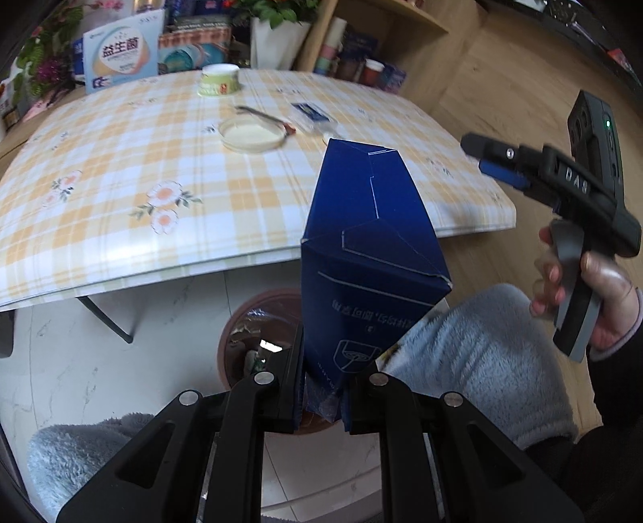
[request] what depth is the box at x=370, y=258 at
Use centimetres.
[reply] 4.6 cm
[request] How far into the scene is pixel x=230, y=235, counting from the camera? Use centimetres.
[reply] 21.8 cm
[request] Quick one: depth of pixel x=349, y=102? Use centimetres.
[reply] 48.3 cm
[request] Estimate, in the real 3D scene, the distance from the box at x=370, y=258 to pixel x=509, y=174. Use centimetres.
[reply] 25.3 cm
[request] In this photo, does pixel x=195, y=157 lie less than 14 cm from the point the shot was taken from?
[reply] No
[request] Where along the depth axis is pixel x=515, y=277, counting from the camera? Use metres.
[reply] 0.623 m
